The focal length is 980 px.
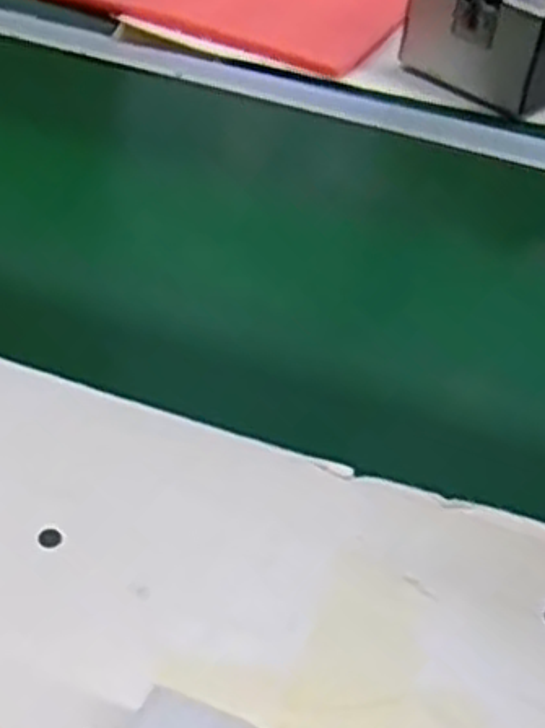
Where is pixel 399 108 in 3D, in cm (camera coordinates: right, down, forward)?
(9.7, -19.5, 81.3)

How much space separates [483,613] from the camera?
432mm

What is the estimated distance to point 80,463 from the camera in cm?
46.6

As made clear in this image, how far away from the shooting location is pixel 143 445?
47.7 centimetres

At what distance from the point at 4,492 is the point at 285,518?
13.4 centimetres

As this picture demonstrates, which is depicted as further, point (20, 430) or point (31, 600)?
point (20, 430)

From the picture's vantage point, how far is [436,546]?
457mm

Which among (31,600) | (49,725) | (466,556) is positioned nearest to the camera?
(49,725)

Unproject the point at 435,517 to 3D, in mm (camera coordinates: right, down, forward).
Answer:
(77, 73, 466)

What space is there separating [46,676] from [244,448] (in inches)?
6.12

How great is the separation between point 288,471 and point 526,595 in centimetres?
12.6

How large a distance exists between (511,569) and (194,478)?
0.154m

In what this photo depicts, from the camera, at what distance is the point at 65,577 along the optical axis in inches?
16.61

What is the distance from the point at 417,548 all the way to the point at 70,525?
162 millimetres

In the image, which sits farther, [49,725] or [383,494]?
[383,494]

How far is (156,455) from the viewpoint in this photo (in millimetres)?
474

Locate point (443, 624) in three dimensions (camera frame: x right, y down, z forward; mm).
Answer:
(76, 116, 428)

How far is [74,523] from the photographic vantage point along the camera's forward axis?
0.441 m

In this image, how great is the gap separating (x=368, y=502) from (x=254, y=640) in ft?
0.313

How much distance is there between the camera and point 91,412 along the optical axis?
0.490 metres

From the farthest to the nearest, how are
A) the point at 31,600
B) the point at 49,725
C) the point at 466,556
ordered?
the point at 466,556 → the point at 31,600 → the point at 49,725

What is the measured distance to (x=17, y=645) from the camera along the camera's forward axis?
15.48 inches

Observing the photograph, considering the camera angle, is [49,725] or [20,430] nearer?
[49,725]
